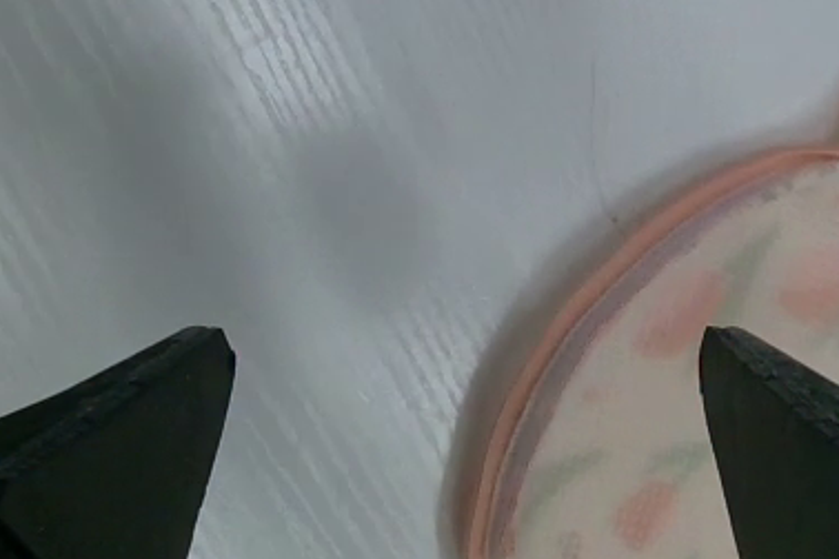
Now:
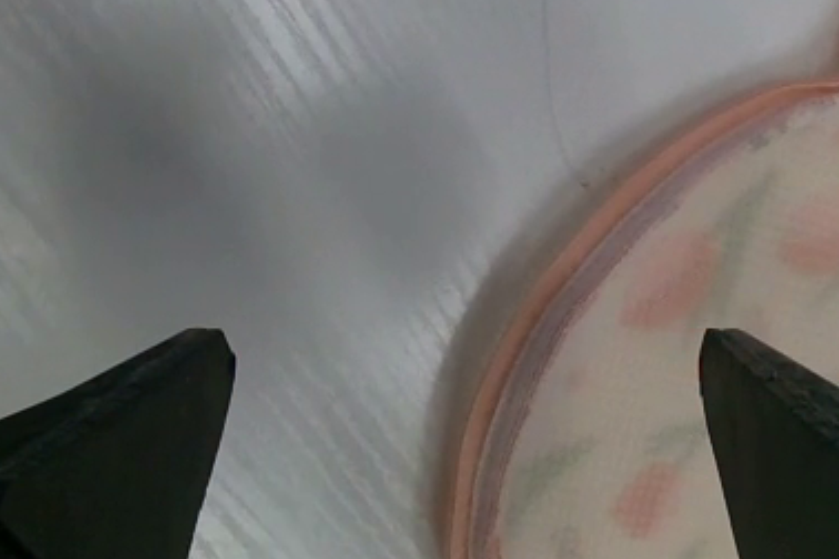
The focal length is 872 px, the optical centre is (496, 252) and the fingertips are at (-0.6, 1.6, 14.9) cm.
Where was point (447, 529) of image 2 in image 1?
[467, 520]
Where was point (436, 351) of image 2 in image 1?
[471, 357]
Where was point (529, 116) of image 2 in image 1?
[571, 155]
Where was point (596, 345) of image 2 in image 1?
[612, 366]
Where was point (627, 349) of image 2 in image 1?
[638, 372]
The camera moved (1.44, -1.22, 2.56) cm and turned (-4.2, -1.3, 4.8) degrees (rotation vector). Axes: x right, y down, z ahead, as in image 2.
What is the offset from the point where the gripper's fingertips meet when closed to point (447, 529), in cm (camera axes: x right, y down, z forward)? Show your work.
Same point in image 1: (467, 520)
Lens distortion: small
With the camera's turn undone = (467, 520) rotated by (4.2, 1.3, -4.8) degrees = (507, 452)
Disparity in y = 452 − 529 = -77 px
Pixels from centre = 452 − 252 = 200 px
Depth = (focal length × move down − pixels from centre × move ahead) ÷ disparity = (872 × (-1.22) − 200 × 2.56) ÷ (-77) = (-1063.84 − 512) ÷ (-77) = -1575.84 ÷ (-77) = 20.5 cm
Right of the camera = (x − centre x) × depth ÷ focal length = (447 − 496) × 20.5 ÷ 872 = -1.2 cm
Down from the camera = (y − centre y) × depth ÷ focal length = (529 − 252) × 20.5 ÷ 872 = 6.5 cm
From the fingertips = (right, down, depth) − fingertips = (-1.2, 6.5, 20.5) − (-0.6, 1.6, 14.9) = (-0.6, 4.9, 5.6) cm
Between the fingers? no
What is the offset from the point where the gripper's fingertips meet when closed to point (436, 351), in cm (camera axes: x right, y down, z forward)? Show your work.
Same point in image 1: (471, 357)
Lens distortion: small
With the camera's turn undone = (471, 357) rotated by (4.2, 1.3, -4.8) degrees = (497, 294)
Disparity in x = 497 − 436 = 61 px
Pixels from centre = 497 − 496 = 1 px
Depth = (focal length × move right − pixels from centre × move ahead) ÷ disparity = (872 × 1.44 − 1 × 2.56) ÷ 61 = (1255.68 − 2.56) ÷ 61 = 1253.12 ÷ 61 = 20.5 cm
Right of the camera = (x − centre x) × depth ÷ focal length = (436 − 496) × 20.5 ÷ 872 = -1.4 cm
Down from the camera = (y − centre y) × depth ÷ focal length = (351 − 252) × 20.5 ÷ 872 = 2.3 cm
From the fingertips = (right, down, depth) − fingertips = (-1.4, 2.3, 20.5) − (-0.6, 1.6, 14.9) = (-0.8, 0.7, 5.6) cm
Between the fingers? no
